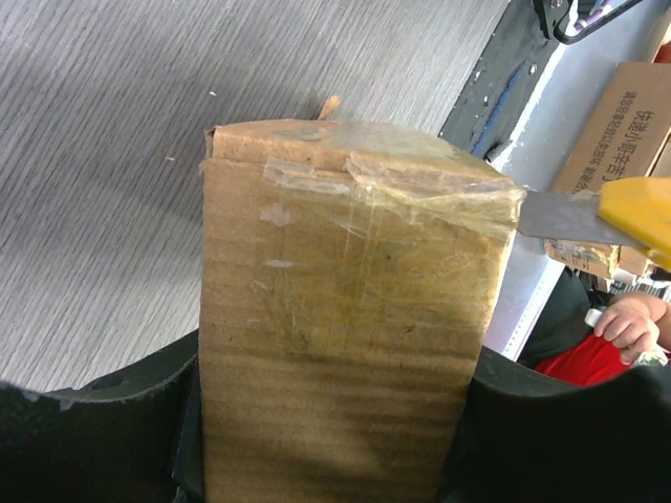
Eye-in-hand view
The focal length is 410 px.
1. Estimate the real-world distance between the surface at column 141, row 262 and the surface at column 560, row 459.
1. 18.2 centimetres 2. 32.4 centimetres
1
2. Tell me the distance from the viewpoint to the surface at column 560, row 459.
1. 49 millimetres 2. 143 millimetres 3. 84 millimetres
1
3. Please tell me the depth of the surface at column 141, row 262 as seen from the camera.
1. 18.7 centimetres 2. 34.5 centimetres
1
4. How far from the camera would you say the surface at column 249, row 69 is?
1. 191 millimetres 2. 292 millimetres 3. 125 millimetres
1
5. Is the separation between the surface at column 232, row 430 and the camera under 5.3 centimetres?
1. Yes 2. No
2
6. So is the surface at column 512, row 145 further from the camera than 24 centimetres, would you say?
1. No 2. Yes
2
